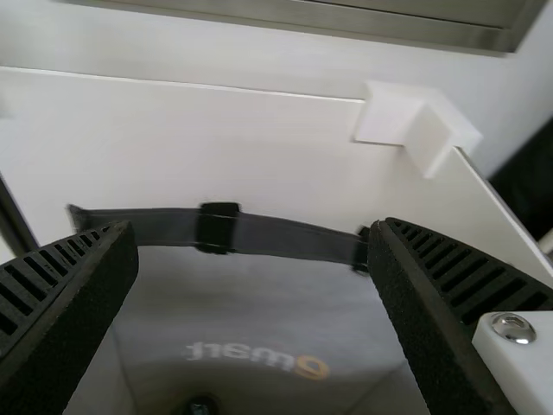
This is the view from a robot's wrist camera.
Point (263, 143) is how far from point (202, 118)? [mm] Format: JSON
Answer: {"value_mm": 78}
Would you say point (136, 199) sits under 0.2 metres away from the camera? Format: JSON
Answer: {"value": false}
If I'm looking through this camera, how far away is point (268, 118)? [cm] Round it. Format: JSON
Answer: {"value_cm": 39}
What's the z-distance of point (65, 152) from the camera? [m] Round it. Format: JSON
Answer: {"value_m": 0.39}
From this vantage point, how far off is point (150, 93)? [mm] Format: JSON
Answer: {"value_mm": 350}
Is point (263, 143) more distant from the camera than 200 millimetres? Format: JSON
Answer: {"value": true}
